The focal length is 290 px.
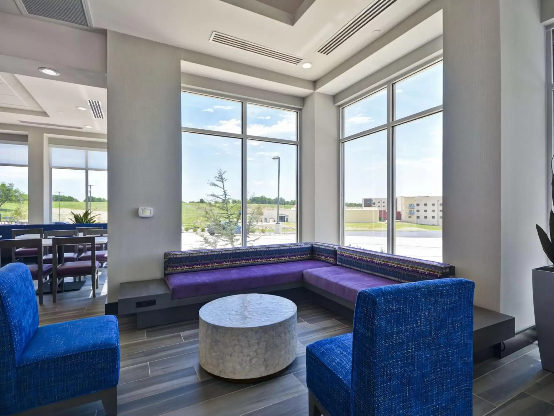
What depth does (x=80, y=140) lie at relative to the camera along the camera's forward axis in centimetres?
807

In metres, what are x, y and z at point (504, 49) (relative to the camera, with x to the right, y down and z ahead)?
(1.98, -1.38, 2.45)

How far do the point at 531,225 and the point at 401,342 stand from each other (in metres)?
2.46

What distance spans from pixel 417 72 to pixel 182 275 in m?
3.96

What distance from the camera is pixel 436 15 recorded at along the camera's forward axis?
2954mm

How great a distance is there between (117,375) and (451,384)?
1.79 metres

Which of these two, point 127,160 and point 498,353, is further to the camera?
point 127,160

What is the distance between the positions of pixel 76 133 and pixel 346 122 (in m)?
7.04

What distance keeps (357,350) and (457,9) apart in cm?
329

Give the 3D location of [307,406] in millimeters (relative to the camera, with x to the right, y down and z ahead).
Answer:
(199, 1259, 1830)

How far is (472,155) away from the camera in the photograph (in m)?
2.67

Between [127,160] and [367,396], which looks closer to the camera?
[367,396]

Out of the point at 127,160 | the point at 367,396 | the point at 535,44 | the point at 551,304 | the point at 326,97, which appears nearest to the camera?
the point at 367,396

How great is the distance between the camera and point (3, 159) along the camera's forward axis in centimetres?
762

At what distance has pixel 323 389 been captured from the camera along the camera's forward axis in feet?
4.85

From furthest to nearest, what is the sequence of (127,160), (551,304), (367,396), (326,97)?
(326,97)
(127,160)
(551,304)
(367,396)

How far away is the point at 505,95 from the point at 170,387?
3.55 meters

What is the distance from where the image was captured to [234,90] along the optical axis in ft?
15.0

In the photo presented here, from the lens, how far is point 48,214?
778cm

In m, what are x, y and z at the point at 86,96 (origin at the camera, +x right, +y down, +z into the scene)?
(-3.44, -2.01, 5.33)

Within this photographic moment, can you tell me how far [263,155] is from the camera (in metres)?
4.97

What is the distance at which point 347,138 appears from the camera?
4.92 meters

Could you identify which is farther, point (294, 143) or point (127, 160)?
point (294, 143)
